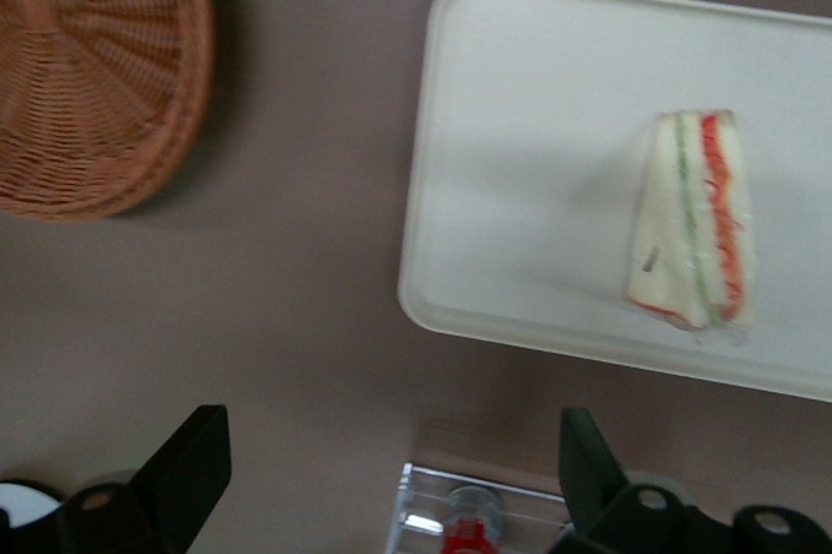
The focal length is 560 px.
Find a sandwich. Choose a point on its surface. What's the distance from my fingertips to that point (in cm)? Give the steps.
Where the fingertips would meet: pixel (399, 412), depth ~ 16.3 cm
Sandwich: pixel (690, 237), depth ~ 39.6 cm
Ahead = object depth - fingertip depth = 39.6 - 16.3 = 23.3 cm
Right of the fingertips ~ 18.9 cm
Down from the fingertips ~ -4.9 cm
Total distance = sqrt(ahead**2 + right**2 + down**2) = sqrt(23.3**2 + 18.9**2 + (-4.9)**2) = 30.4 cm
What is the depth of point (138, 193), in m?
0.392
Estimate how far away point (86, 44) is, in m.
0.403
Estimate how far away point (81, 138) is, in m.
0.432
